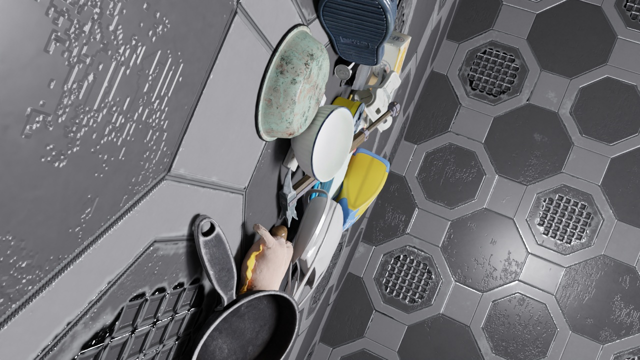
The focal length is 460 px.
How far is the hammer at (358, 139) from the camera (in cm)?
83.3
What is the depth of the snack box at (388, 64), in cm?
110.5
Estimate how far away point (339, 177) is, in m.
0.966
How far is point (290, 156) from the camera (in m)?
0.741
